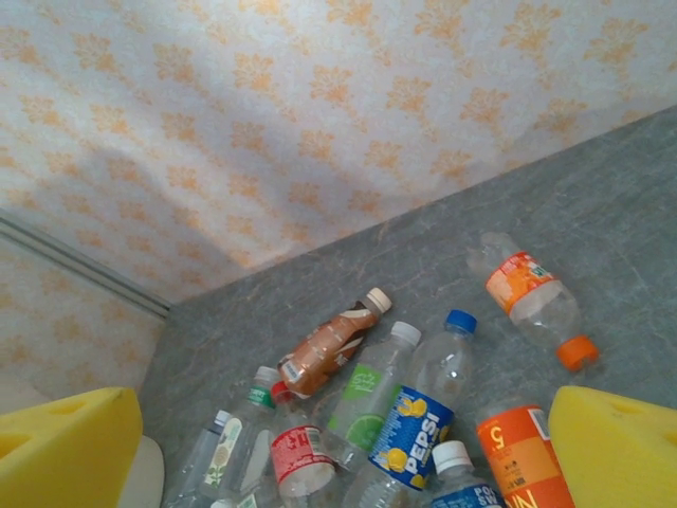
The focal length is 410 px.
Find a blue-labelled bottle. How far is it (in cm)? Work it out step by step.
Pixel: (391, 482)
Opposite edges: (394, 404), (448, 430)
Apparent span = sqrt((448 - 394)**2 + (430 - 404)**2) = 60 px
Actual span ~ 5.5 cm
Depth = focal length * actual span / apparent span = 410 * 5.5 / 60 = 37.6 cm
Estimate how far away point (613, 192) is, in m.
0.449
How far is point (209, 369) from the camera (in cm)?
70.3
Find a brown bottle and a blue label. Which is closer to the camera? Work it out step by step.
Brown bottle: pixel (332, 344), depth ~ 50.4 cm
Blue label: pixel (417, 423), depth ~ 37.9 cm
Compare the depths: 37.9 < 50.4
Closer to the camera: blue label
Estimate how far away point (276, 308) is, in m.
0.687
